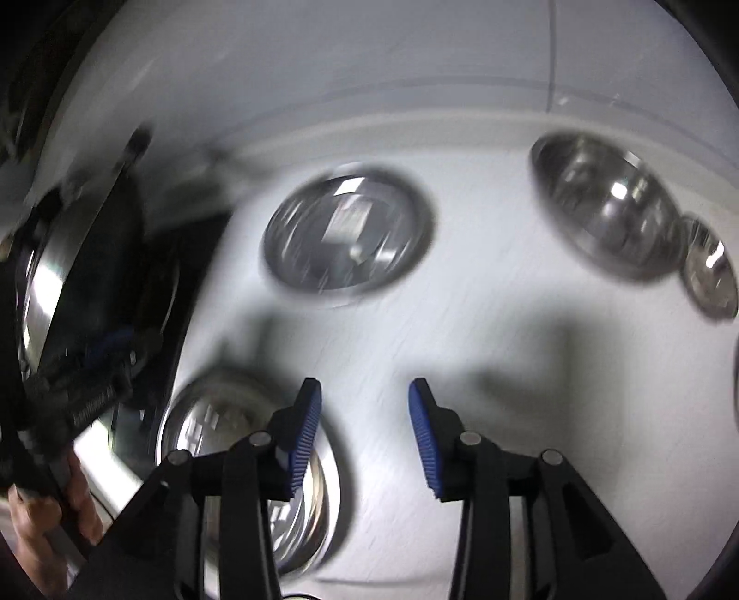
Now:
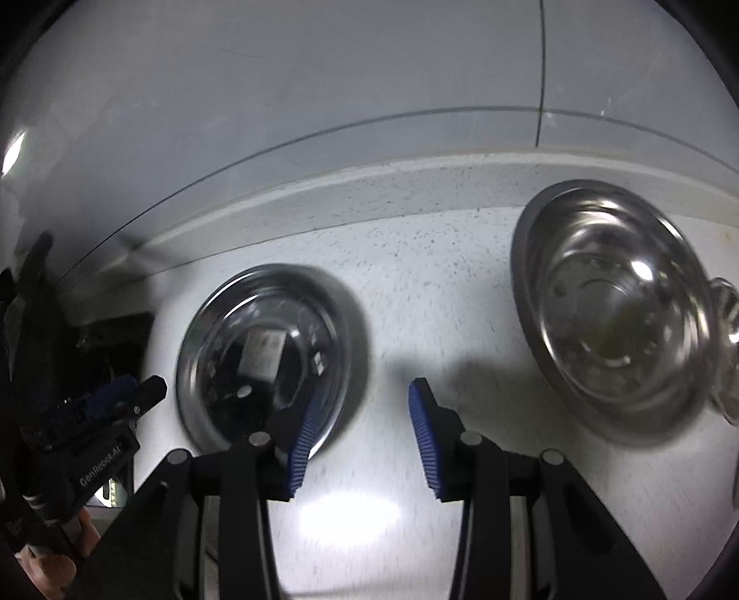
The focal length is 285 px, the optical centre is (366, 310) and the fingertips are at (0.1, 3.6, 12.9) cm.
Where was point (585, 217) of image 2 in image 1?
[578, 157]
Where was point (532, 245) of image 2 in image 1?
[543, 172]
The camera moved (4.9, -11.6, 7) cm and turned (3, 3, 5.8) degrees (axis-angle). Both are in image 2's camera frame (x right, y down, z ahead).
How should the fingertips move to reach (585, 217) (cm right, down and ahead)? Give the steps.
In image 1: (578, 157)
Lens distortion: too large to triangulate
Estimated depth ≈ 14.9 cm
Right of the camera ≈ 15.5 cm
Down from the camera ≈ -6.6 cm
Offset = (right, down, depth) - fingertips = (15.5, -6.6, 14.9) - (0.1, 3.6, 12.9) = (15.4, -10.2, 2.0) cm
Would closing now pinch that exact spot? no
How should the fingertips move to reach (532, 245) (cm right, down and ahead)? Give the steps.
In image 1: (543, 172)
Lens distortion: too large to triangulate
Estimated depth ≈ 15.2 cm
Right of the camera ≈ 10.3 cm
Down from the camera ≈ -4.1 cm
Offset = (right, down, depth) - fingertips = (10.3, -4.1, 15.2) - (0.1, 3.6, 12.9) = (10.2, -7.7, 2.3) cm
Would closing now pinch that exact spot? no
